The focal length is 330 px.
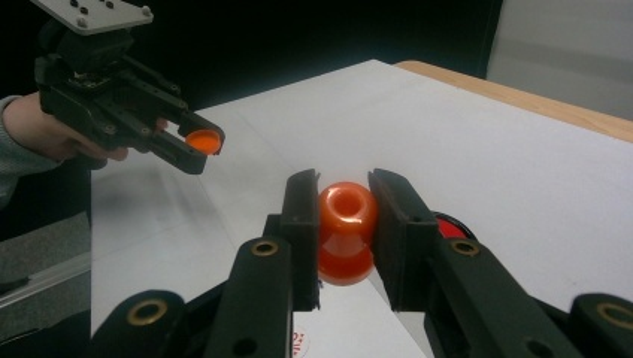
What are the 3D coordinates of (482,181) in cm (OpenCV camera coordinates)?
(15.8, 0.3, 30.6)

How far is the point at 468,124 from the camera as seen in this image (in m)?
0.39

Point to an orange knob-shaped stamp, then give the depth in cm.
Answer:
[345,224], 8.1 cm

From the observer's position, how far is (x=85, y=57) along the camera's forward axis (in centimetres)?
21.3

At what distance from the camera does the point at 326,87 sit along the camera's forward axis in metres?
0.53

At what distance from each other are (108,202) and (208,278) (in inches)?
6.67

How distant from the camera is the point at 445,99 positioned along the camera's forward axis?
0.46 meters

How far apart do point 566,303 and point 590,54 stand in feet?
5.18

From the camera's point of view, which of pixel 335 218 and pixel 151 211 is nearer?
pixel 335 218

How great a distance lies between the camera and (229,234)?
28.2 centimetres

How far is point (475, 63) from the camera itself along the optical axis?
4.762 ft

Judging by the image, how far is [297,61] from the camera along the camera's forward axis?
80.1cm

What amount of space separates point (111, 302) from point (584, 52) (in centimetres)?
176.4

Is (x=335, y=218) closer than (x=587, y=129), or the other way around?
(x=335, y=218)

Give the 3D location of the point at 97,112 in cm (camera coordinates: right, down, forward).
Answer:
(-15.3, -4.6, 22.6)

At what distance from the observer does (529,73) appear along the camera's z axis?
1.50 meters

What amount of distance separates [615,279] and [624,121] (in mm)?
300

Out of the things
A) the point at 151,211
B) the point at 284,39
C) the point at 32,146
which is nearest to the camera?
the point at 32,146
